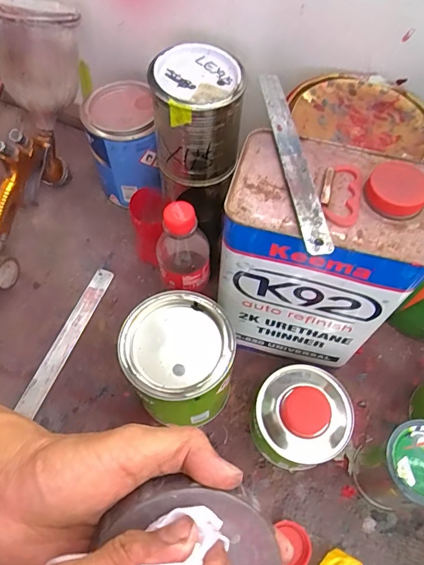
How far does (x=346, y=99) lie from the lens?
0.465 metres

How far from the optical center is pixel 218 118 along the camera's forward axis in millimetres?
445

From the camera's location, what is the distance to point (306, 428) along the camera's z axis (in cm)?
41.3

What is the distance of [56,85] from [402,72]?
1.318 feet

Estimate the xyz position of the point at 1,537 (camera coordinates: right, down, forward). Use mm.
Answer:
(-108, 132, 214)

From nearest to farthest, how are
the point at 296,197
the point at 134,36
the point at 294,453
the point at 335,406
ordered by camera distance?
the point at 296,197
the point at 294,453
the point at 335,406
the point at 134,36

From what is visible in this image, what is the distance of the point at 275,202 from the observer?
331mm

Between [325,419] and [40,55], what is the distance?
0.505m

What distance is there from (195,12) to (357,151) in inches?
12.02

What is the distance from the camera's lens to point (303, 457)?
0.413m

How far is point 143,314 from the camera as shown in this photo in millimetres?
405

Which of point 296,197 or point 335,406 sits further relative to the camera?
point 335,406

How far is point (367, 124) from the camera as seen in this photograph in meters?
0.447

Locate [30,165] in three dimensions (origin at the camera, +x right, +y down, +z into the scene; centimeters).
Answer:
(-24.1, -15.5, 57.6)

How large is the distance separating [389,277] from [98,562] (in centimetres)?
26.9

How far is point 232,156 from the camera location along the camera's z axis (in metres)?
0.510

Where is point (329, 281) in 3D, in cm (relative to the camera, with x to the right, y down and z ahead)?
(9.8, 0.0, 35.3)

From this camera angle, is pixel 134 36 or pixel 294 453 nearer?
pixel 294 453

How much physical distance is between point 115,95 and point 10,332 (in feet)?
1.116

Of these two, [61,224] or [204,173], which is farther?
[61,224]

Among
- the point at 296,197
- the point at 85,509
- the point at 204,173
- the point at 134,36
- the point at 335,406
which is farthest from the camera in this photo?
the point at 134,36

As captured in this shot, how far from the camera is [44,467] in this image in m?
0.211

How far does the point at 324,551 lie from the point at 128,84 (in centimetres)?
61.1
